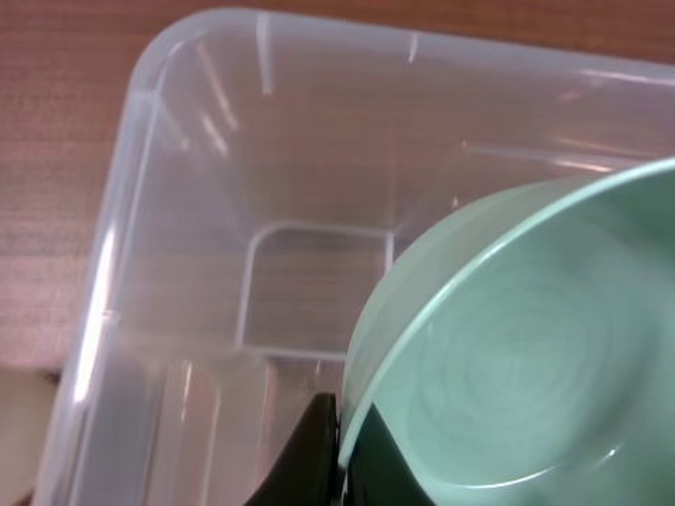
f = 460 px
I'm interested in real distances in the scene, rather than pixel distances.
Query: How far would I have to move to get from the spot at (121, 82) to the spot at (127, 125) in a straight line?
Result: 182 mm.
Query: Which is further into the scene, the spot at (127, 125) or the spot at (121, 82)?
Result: The spot at (121, 82).
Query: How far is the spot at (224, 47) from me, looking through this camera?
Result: 131 mm.
